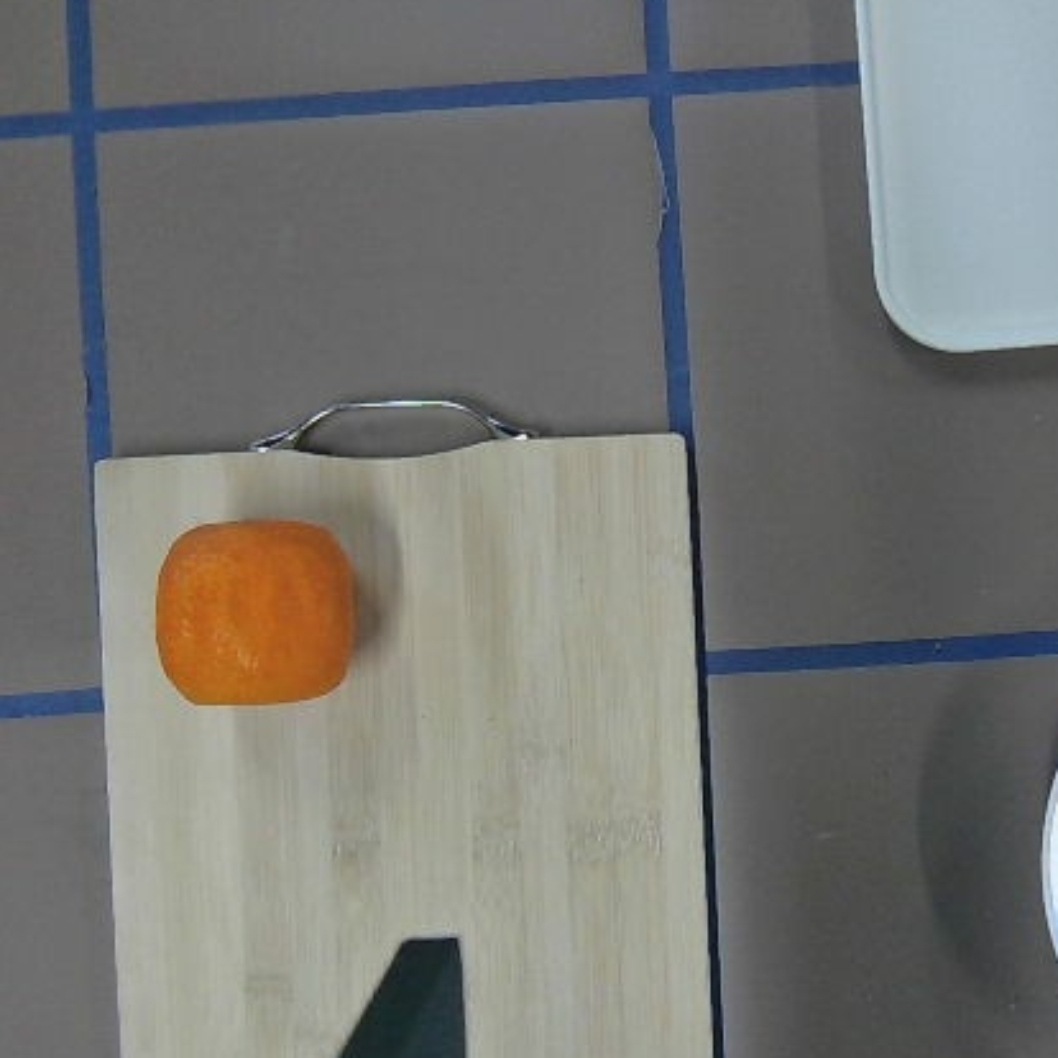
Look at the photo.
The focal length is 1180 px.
1. Find the true width of the orange.
Approx. 0.067 m
